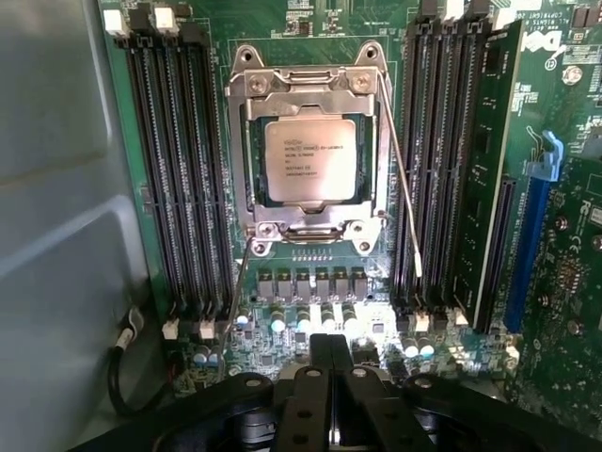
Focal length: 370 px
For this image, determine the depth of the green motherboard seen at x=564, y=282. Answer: Estimated at 6.7 inches.
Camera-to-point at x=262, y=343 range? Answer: Its depth is about 8.8 inches.
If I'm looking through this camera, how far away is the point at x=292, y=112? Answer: It's 6.6 inches away.
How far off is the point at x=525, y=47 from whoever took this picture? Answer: About 6.5 inches from the camera.
